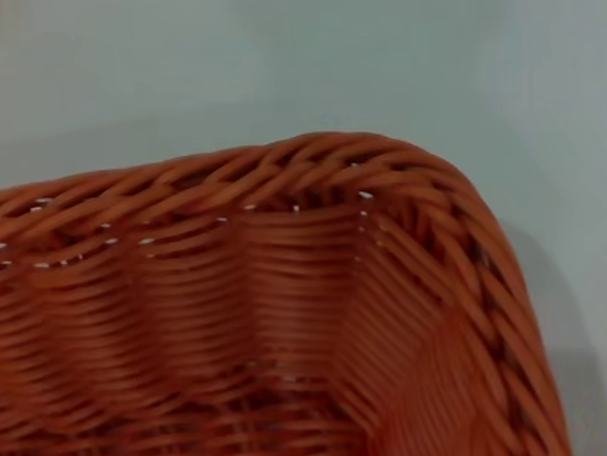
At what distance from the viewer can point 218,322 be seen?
229 mm

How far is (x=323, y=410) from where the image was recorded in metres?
0.25

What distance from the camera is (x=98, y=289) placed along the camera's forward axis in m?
0.21

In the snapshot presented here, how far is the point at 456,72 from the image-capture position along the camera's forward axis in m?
0.30

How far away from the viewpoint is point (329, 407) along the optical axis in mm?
250

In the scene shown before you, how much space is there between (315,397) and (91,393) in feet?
0.20

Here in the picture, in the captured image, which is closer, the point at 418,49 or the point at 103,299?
the point at 103,299

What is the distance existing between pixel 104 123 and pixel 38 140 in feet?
0.08

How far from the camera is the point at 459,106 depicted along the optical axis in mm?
299

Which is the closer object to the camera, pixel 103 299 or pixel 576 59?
pixel 103 299

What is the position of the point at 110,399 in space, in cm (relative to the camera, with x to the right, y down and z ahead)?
(-5.2, 4.6, 24.2)

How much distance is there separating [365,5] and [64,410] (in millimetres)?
175

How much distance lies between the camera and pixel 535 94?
0.30 m

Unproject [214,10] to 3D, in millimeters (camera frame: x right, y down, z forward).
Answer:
(-33, -81, 323)

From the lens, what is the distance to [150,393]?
9.57 inches

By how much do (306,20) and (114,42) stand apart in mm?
71
